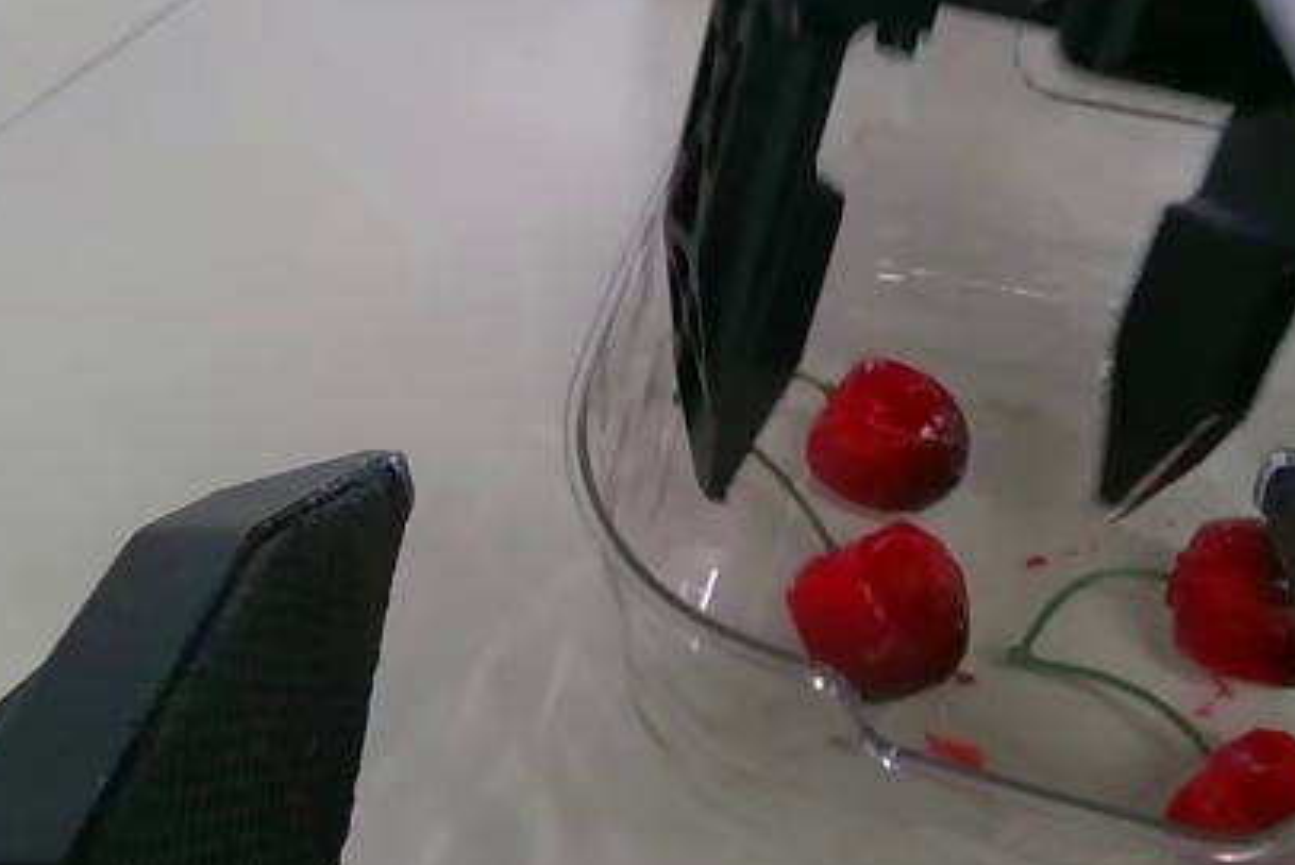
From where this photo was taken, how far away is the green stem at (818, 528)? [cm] 24.4 centimetres.
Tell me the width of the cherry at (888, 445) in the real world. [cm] 2.8 centimetres.
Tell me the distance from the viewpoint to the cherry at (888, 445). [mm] 232 millimetres.
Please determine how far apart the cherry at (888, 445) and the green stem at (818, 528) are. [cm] 2.4 centimetres.
